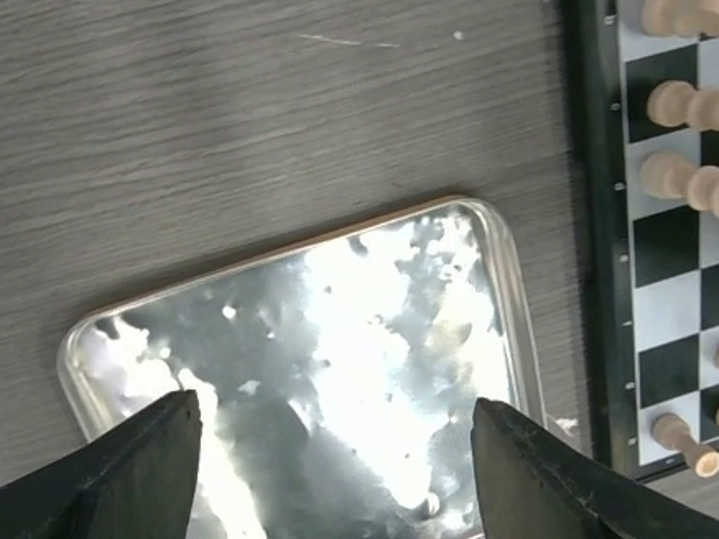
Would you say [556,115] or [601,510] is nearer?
[601,510]

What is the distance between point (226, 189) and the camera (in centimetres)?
27.0

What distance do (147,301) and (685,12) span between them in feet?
0.71

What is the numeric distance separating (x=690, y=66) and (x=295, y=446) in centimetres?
22.2

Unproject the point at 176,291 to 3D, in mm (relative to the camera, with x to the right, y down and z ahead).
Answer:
(-71, 9, 274)

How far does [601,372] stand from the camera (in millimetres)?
331

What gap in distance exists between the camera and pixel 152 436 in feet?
0.36

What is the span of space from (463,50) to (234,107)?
8.9cm

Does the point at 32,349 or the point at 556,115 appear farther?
the point at 556,115

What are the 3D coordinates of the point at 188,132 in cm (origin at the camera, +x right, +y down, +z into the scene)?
(-6.2, -4.9, 26.0)

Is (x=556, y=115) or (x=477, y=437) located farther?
(x=556, y=115)

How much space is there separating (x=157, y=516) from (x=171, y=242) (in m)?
0.17

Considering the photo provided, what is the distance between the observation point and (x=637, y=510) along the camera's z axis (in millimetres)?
84

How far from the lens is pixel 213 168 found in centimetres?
26.6

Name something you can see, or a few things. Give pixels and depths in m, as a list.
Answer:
- silver tray [79,355]: 0.273 m

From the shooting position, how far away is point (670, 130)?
0.29 metres

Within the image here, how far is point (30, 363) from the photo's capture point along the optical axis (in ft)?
0.89

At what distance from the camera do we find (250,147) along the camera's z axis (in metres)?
0.27
